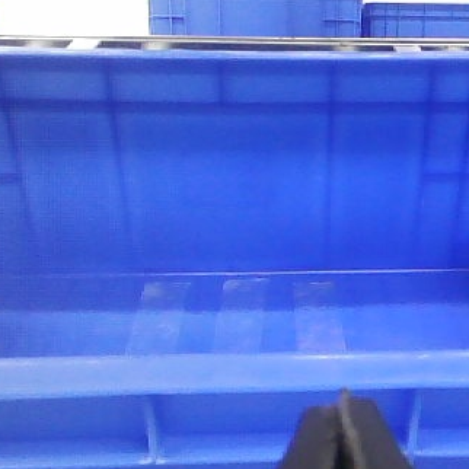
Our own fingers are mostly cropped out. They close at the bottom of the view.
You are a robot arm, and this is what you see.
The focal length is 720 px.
Q1. The empty box at (300, 375): left or right of the hand?
A1. Left

Q2. i need the depth for the empty box at (300, 375)
A2. 7.3 in

